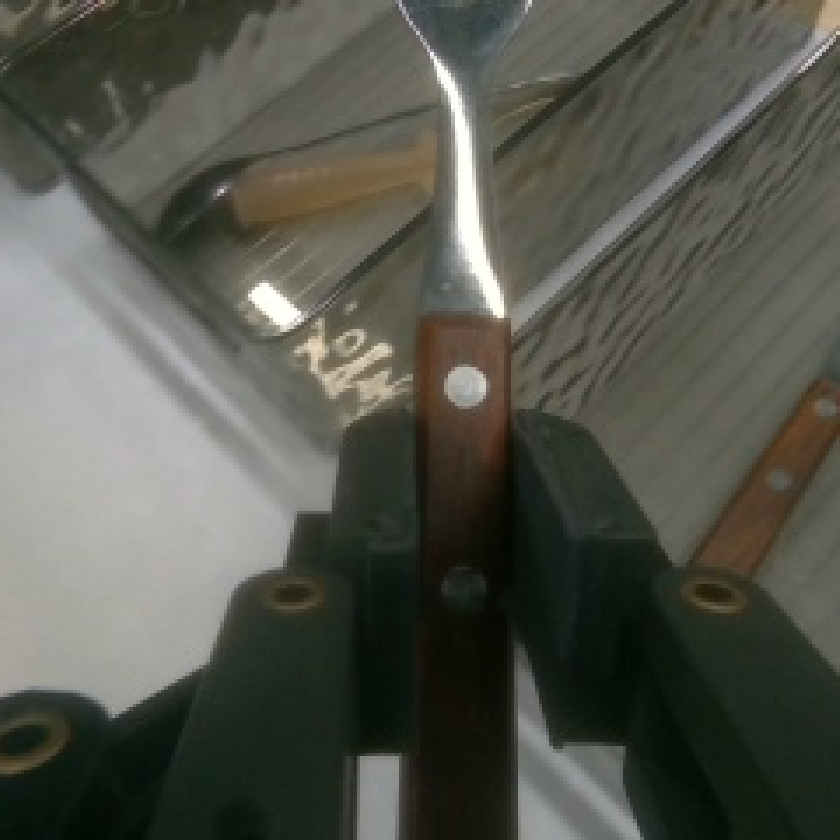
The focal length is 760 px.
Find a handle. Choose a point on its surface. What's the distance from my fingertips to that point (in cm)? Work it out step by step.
Where the fingertips would meet: at (454, 465), depth ~ 11.2 cm
Handle: at (733, 551), depth ~ 21.4 cm
Forward = object depth - fingertip depth = 21.4 - 11.2 = 10.2 cm
Right of the fingertips ~ 8.7 cm
Down from the fingertips ~ 3.0 cm
Total distance = sqrt(forward**2 + right**2 + down**2) = sqrt(10.2**2 + 8.7**2 + 3.0**2) = 13.7 cm
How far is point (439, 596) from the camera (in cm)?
8.7
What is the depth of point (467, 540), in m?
0.09
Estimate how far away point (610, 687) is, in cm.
7.1
